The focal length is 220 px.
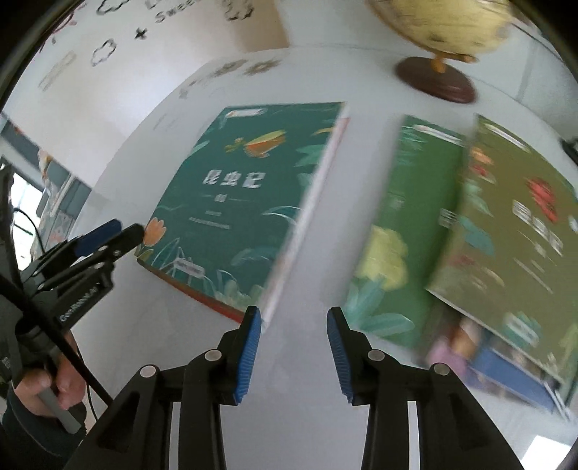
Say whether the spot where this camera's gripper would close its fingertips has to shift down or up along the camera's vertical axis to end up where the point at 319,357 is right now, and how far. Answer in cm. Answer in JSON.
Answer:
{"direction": "down", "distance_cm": 3.0}

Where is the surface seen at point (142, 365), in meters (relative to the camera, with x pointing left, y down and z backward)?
(0.147, 0.107, -0.163)

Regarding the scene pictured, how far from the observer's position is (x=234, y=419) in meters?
0.132

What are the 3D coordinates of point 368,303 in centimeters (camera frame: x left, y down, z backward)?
(-4.9, 3.0, -13.6)

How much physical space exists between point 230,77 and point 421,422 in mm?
529

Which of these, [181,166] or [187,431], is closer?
[187,431]

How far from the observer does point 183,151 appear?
0.841 feet

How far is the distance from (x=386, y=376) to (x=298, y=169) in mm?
155

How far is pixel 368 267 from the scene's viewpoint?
0.470 ft

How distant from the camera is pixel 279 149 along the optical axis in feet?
0.609

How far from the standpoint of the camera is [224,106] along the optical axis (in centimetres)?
27.7

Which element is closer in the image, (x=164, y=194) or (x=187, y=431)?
(x=187, y=431)

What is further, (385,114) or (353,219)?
(385,114)

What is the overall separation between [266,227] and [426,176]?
14.0 centimetres

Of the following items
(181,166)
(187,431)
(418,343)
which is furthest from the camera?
(181,166)

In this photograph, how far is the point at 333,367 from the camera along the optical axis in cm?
13.1

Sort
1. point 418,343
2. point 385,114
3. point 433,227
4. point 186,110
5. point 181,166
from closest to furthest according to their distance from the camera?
1. point 418,343
2. point 433,227
3. point 385,114
4. point 181,166
5. point 186,110

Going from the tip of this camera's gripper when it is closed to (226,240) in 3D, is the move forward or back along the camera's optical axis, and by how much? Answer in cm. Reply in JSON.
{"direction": "forward", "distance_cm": 3.6}

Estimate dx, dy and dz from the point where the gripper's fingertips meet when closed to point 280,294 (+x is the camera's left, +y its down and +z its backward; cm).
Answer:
(0.9, -0.9, -2.7)

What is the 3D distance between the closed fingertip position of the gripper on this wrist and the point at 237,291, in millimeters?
43

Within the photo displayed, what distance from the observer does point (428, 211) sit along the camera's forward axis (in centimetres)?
14.5

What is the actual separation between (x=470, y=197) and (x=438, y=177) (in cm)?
4.0

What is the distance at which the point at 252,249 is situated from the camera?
6.05 inches

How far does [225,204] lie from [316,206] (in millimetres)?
76

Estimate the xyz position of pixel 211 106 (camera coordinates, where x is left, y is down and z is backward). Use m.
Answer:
(0.134, -0.248, -0.290)

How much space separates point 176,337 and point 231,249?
0.094 metres

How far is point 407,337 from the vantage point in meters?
0.122
